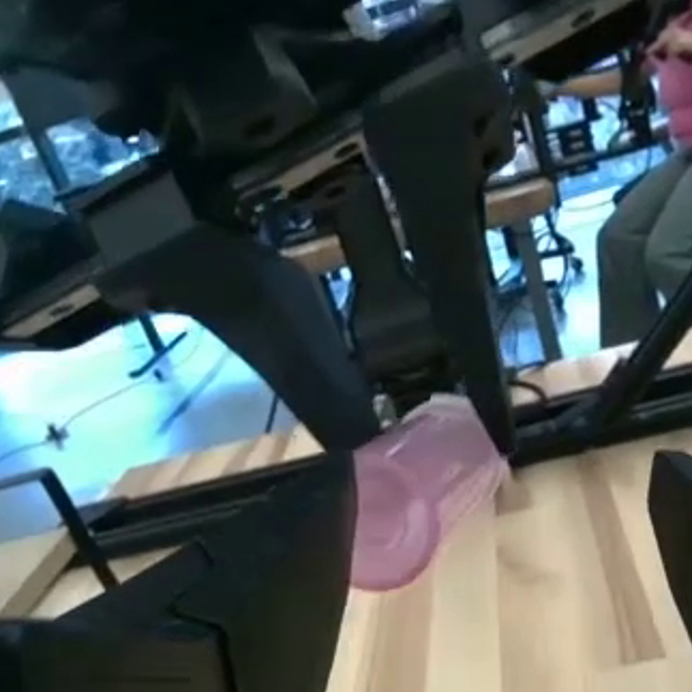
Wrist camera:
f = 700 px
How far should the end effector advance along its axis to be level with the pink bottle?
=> Around 28mm to go.
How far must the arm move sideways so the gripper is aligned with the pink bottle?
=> 11mm to the left, approximately.
